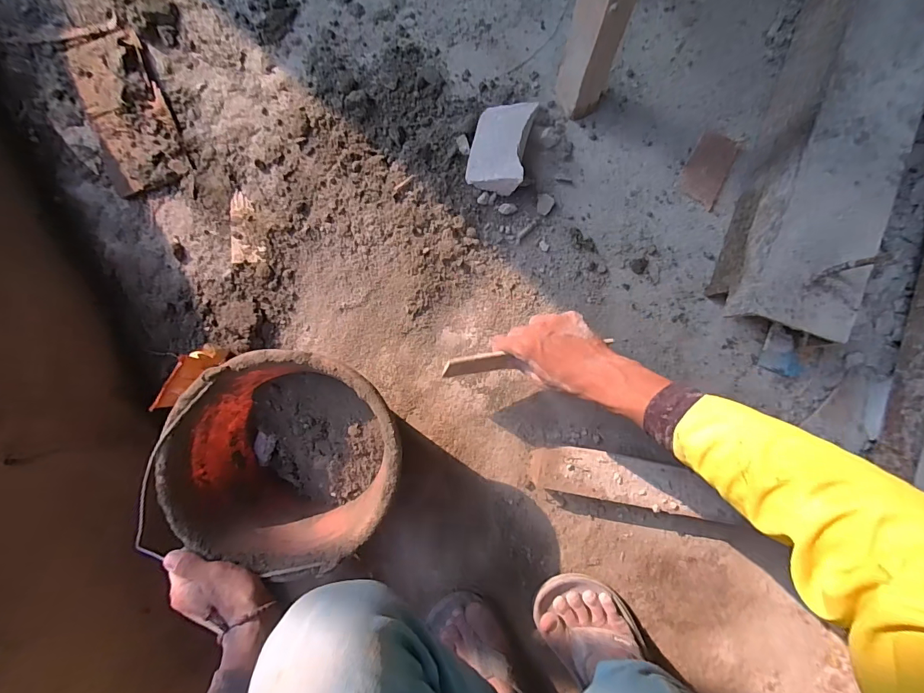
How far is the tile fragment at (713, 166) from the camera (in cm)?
59.7
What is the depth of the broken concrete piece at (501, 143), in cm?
57.1
